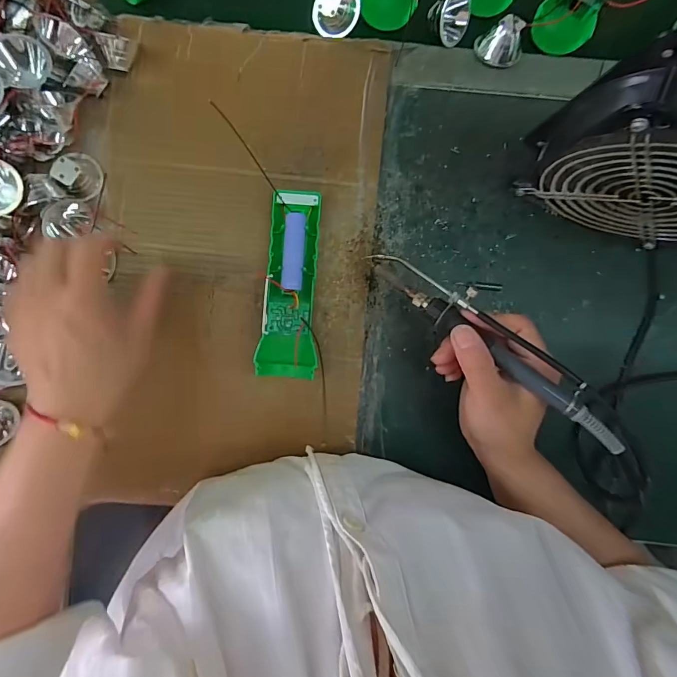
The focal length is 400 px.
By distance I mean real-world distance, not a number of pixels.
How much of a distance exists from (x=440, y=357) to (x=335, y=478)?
0.117m

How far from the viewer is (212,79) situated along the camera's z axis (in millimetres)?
321

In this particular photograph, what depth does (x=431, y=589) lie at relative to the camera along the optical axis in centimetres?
22.5

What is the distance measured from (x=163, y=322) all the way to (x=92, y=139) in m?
0.176

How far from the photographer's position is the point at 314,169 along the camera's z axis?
13.50 inches

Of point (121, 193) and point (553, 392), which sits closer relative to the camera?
point (553, 392)

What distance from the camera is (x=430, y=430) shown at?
1.220 feet

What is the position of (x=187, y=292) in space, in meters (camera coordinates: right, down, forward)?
(-0.135, -0.042, 0.334)

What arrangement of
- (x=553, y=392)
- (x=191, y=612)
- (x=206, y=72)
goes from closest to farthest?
(x=191, y=612) < (x=553, y=392) < (x=206, y=72)

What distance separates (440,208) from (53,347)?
322 millimetres

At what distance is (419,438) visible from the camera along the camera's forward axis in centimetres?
37.1

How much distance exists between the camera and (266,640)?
0.638 feet

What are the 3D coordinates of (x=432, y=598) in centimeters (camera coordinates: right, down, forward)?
(4.4, 12.8, 22.2)

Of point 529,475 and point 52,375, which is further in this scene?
point 529,475

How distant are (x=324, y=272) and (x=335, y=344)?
0.214ft

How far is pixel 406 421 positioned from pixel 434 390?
1.47 inches

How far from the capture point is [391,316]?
366mm

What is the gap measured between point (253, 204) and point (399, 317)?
166 mm

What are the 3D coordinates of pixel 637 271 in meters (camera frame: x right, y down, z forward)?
(0.253, -0.061, 0.371)

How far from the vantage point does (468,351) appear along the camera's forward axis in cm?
29.2

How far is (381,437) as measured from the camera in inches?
14.61

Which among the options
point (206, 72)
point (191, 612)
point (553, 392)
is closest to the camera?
point (191, 612)

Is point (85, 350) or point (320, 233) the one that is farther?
point (320, 233)
